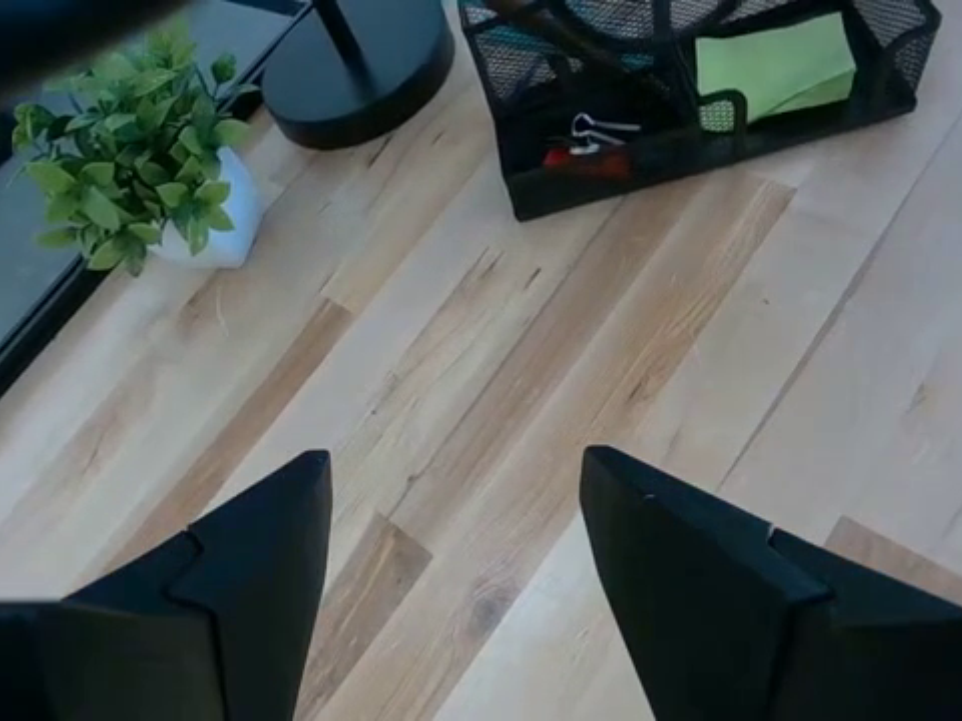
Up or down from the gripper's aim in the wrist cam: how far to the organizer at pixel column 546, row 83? 3.3 inches up
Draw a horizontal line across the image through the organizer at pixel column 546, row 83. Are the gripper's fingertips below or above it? Below
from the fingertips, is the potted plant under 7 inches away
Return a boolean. False
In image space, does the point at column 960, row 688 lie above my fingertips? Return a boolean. False
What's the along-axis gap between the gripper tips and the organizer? About 12.6 inches
